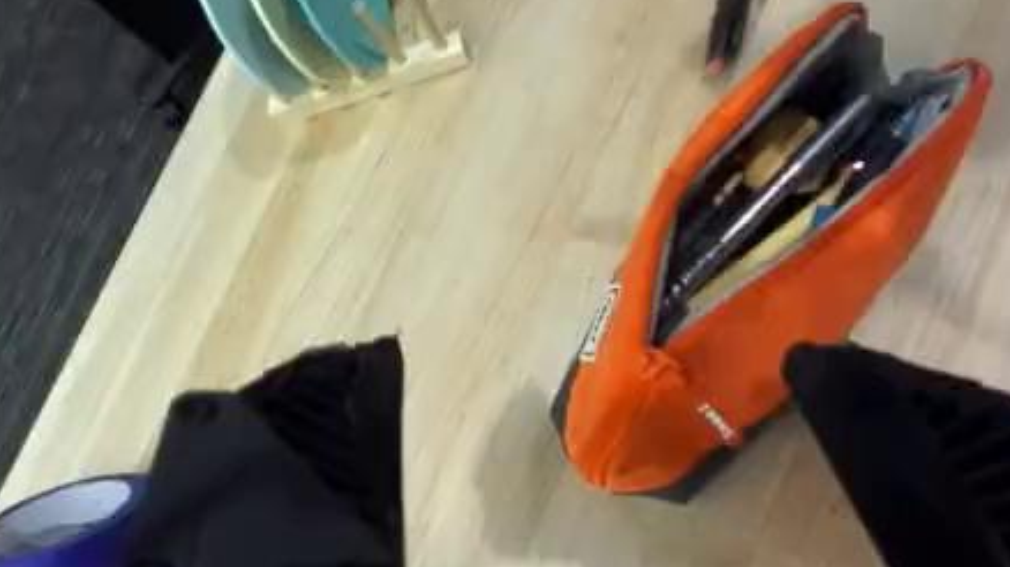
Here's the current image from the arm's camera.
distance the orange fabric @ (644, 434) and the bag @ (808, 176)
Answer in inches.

Taking depth into account, the orange fabric @ (644, 434) and the bag @ (808, 176) are 5.7 inches apart.

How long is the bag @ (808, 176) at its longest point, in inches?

Along its longest axis, the bag @ (808, 176) measures 8.7 inches.

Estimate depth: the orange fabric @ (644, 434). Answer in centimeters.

From the viewpoint of this photo, the orange fabric @ (644, 434) is 33.1 centimeters away.

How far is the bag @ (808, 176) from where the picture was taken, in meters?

From where the picture was taken, the bag @ (808, 176) is about 0.375 meters away.

